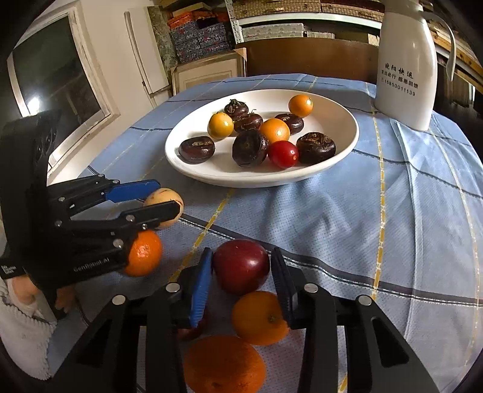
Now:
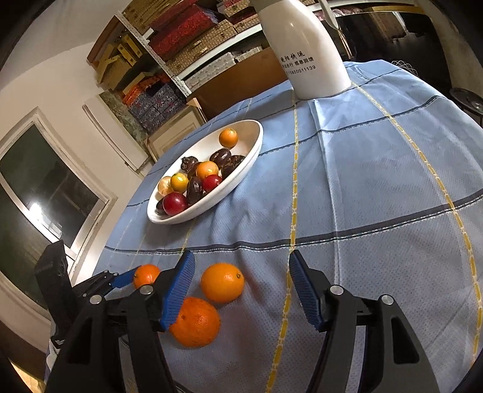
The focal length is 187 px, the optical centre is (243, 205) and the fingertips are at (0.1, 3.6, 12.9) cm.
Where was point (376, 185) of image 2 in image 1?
[447, 254]
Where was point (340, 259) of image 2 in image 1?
[411, 319]
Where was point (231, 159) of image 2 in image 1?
[318, 136]
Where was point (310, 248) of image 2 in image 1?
[390, 298]
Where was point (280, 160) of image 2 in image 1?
[364, 168]
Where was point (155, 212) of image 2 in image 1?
[175, 151]
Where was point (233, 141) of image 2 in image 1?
[307, 112]
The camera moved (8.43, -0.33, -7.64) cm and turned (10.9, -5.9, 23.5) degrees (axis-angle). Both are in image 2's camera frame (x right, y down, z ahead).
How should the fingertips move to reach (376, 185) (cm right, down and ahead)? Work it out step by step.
Same point in image 1: (447, 254)
Lens distortion: too large to triangulate
Depth by eye ≈ 14.1 cm
Right of the camera ≈ 12.5 cm
Down from the camera ≈ -1.9 cm
From the fingertips = (right, down, depth) − fingertips = (12.5, -1.9, 14.1) − (0.1, 3.6, 12.9) = (12.4, -5.5, 1.2) cm
If I closed now, would that point be between the fingertips? no
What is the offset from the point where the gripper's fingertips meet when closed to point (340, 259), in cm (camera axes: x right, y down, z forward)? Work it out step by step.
Same point in image 1: (411, 319)
Lens distortion: too large to triangulate
Depth by eye ≈ 12.4 cm
Right of the camera ≈ 7.5 cm
Down from the camera ≈ 4.1 cm
From the fingertips = (right, down, depth) − fingertips = (7.5, 4.1, 12.4) − (0.1, 3.6, 12.9) = (7.4, 0.5, -0.5) cm
If I closed now, would that point be between the fingertips? no
